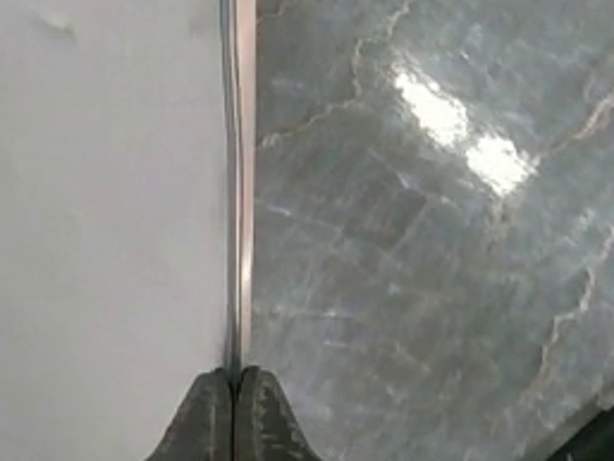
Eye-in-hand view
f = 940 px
### Would you say the spot at pixel 323,385 or the spot at pixel 259,75 is farther from the camera? Answer in a sentence.
Between the spot at pixel 323,385 and the spot at pixel 259,75, the greater distance from the camera belongs to the spot at pixel 323,385.

### Measure the straight-line distance from the spot at pixel 299,218 to the spot at pixel 352,261. Report lengths in mm. Answer in a sentence.
The distance separating the spot at pixel 299,218 and the spot at pixel 352,261 is roughly 19 millimeters.

### For this image, determine the depth of the spot at pixel 502,378. Report lengths in mm. Answer in a sentence.
The distance between the camera and the spot at pixel 502,378 comes out to 273 millimeters.

### I'd like the distance from the camera to the spot at pixel 292,340. Report lengths in mm. Answer in a sentence.
The range from the camera to the spot at pixel 292,340 is 264 millimeters.

